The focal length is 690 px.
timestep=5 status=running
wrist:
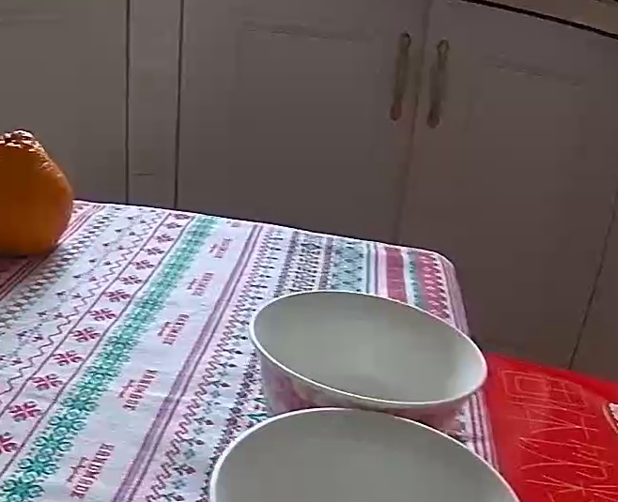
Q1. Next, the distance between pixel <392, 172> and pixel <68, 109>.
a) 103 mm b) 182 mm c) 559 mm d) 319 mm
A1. c

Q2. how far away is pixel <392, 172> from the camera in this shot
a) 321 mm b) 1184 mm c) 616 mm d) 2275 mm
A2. b

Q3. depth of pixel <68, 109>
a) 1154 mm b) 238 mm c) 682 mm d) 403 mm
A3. a

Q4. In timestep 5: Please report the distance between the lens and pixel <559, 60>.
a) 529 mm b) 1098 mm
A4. b

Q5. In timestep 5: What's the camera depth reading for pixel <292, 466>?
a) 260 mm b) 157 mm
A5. a

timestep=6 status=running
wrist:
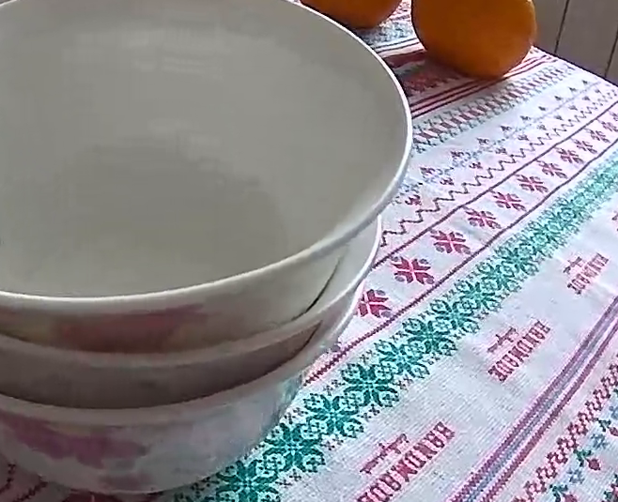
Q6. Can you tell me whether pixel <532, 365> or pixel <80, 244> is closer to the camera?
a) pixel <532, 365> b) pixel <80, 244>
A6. b

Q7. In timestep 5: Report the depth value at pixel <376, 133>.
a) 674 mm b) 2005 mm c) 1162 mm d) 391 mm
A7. c

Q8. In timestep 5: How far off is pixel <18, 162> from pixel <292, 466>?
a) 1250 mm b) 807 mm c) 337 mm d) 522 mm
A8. c

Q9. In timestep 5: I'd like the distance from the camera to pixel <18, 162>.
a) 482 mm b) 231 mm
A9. a

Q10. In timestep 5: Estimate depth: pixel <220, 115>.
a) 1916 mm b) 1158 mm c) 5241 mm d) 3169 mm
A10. b

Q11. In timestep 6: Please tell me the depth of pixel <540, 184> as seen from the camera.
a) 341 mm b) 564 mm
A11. a

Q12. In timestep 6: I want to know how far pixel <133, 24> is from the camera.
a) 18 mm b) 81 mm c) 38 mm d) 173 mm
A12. d

